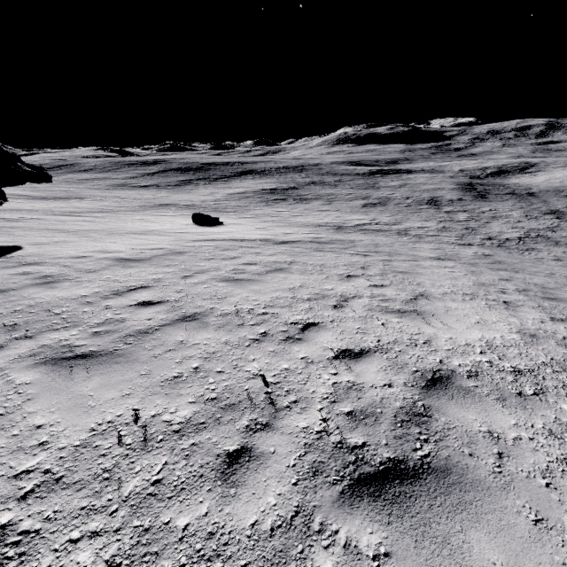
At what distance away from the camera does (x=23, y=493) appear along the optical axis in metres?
2.24

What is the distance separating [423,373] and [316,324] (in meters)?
1.93

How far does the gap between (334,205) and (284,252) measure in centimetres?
2488

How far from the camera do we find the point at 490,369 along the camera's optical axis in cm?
412

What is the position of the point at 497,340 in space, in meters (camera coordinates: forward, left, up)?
(5.10, -3.85, -1.03)

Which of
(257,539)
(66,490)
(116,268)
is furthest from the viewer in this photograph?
(116,268)

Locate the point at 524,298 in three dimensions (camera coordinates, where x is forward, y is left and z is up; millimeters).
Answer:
(8219, -6999, -424)

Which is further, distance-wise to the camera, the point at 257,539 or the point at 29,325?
the point at 29,325

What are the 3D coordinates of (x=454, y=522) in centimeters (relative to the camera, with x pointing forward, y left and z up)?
(219, -132, -185)

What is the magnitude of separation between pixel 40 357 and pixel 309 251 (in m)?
9.94

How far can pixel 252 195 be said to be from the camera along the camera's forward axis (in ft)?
137

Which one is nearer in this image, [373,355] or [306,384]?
[306,384]

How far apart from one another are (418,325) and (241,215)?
22.7 meters

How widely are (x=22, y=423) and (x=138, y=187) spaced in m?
53.7

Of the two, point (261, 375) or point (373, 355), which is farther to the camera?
point (373, 355)

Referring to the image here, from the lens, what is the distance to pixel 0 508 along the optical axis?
2.13 meters

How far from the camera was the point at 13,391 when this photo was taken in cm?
329

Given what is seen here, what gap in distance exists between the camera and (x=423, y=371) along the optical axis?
4.00 meters

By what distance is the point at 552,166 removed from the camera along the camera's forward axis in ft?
183

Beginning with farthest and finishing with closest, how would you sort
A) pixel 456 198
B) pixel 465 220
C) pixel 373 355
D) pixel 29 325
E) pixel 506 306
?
1. pixel 456 198
2. pixel 465 220
3. pixel 506 306
4. pixel 29 325
5. pixel 373 355

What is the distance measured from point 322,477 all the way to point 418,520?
777 mm

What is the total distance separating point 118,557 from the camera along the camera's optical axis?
6.21ft

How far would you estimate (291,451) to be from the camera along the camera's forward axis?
8.87ft
